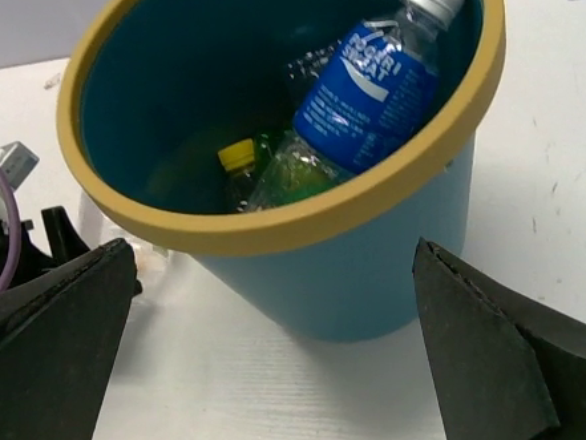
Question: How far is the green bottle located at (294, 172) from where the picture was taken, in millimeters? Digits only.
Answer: 301

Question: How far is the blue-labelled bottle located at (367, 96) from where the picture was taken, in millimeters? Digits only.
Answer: 271

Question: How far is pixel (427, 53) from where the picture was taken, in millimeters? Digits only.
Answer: 272

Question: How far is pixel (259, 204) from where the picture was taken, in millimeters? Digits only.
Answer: 318

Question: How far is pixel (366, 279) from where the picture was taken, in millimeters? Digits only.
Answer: 307

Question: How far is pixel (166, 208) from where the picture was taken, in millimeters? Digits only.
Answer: 366

